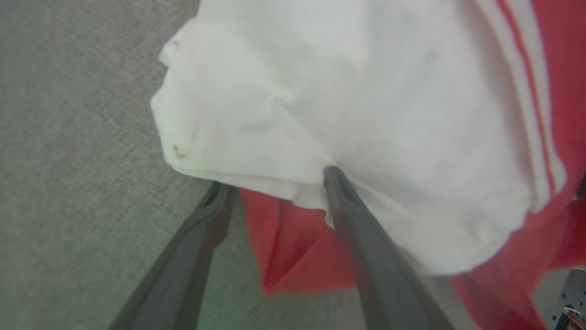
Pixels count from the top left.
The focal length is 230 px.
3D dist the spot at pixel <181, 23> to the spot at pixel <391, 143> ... 11.2 centimeters
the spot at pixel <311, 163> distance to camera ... 9.7 centimeters
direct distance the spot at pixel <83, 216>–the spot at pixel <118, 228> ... 1.6 centimeters
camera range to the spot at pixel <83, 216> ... 8.9 centimeters
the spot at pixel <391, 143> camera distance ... 9.7 centimeters
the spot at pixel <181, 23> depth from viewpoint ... 10.5 centimeters
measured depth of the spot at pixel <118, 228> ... 8.9 centimeters
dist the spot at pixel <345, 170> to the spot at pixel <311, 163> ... 1.6 centimeters
